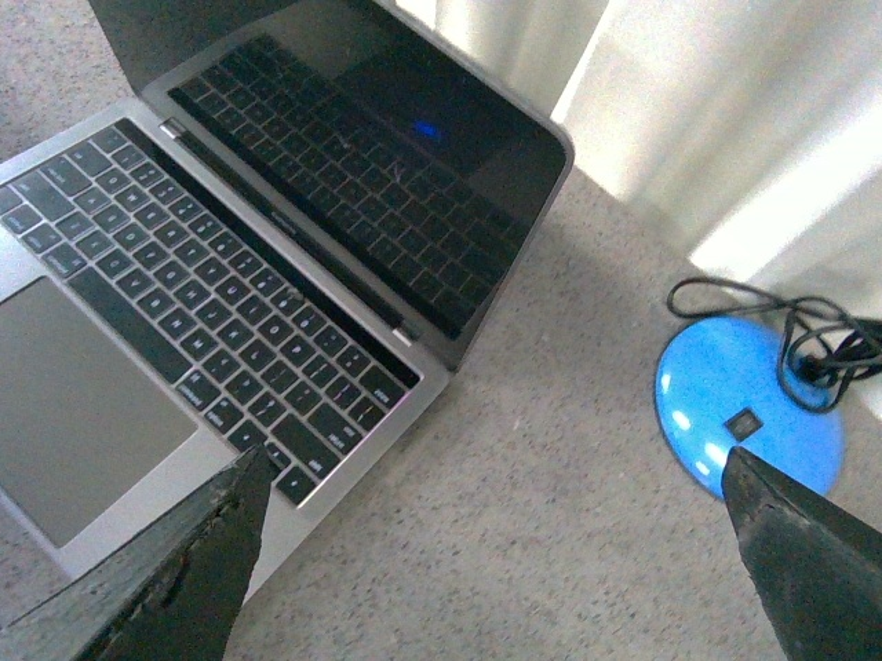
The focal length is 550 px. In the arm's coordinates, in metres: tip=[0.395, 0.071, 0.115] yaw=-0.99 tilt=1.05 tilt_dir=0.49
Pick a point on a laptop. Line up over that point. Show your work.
Laptop: at (265, 254)
Where the gripper would land: (382, 581)
Gap right in the image: about -0.092 m
Gap up in the image: about 0.193 m
Image right, in the arm's axes = (cos(yaw), sin(yaw)) = (cos(-0.99), sin(-0.99)) = (0.549, -0.836)
Image up, in the arm's axes = (-sin(yaw), cos(yaw)) = (0.836, 0.549)
Move = gap right * image right + gap up * image up = -0.092 * (0.549, -0.836) + 0.193 * (0.836, 0.549) = (0.111, 0.183) m
Goal = tip + move = (0.395, 0.071) + (0.111, 0.183) = (0.506, 0.254) m
Length of the move = sqrt(0.111^2 + 0.183^2) = 0.214 m
Already lined up (within 0.02 m)? 0.214 >= 0.02, so no
